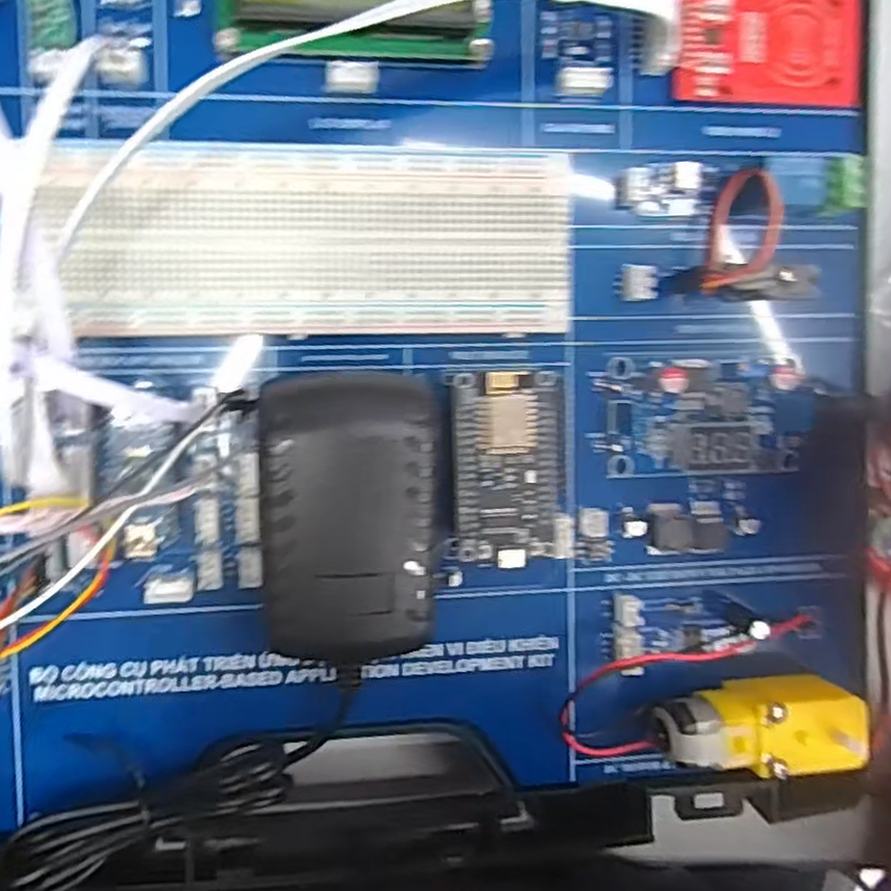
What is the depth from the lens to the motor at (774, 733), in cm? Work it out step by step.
Edges: (656, 726), (870, 727)
Actual size across the line of sight ≈ 6.8 cm
Apparent size = √((870 − 656)² + (727 − 726)²) = 214 px
Focal length ≈ 700 px
Distance = focal length × actual size ÷ apparent size = 700 × 6.8 ÷ 214 = 22.2 cm
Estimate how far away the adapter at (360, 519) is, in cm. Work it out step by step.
Edges: (347, 371), (347, 666)
Actual size across the line of sight ≈ 8.4 cm
Apparent size = 666 − 371 = 295 px
Distance = focal length × actual size ÷ apparent size = 700 × 8.4 ÷ 295 = 19.9 cm
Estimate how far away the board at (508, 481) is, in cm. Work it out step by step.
Edges: (506, 369), (512, 568)
Actual size across the line of sight ≈ 6.1 cm
Apparent size = √((512 − 506)² + (568 − 369)²) = 199 px
Distance = focal length × actual size ÷ apparent size = 700 × 6.1 ÷ 199 = 21.5 cm
